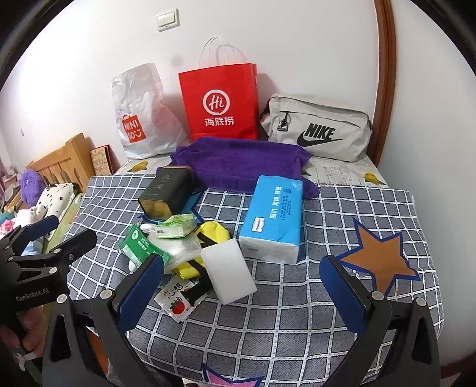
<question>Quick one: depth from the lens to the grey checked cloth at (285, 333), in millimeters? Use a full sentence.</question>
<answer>The grey checked cloth at (285, 333) is at a depth of 182 mm.</answer>
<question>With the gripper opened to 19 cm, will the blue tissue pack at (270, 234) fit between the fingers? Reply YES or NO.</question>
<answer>YES</answer>
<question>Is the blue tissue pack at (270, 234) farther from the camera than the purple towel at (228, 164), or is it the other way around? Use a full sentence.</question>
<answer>Comparing how far the blue tissue pack at (270, 234) and the purple towel at (228, 164) are from the camera, the farther is the purple towel.</answer>
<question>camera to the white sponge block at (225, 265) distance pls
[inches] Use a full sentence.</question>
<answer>The white sponge block at (225, 265) has a depth from the camera of 9.2 in.</answer>
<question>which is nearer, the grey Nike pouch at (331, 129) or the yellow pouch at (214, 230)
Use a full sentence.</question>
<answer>Between the grey Nike pouch at (331, 129) and the yellow pouch at (214, 230), the one that comes first in depth is the yellow pouch.</answer>
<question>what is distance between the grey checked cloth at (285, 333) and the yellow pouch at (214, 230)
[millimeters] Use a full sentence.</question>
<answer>Taking depth into account, the grey checked cloth at (285, 333) and the yellow pouch at (214, 230) are 196 mm apart.</answer>
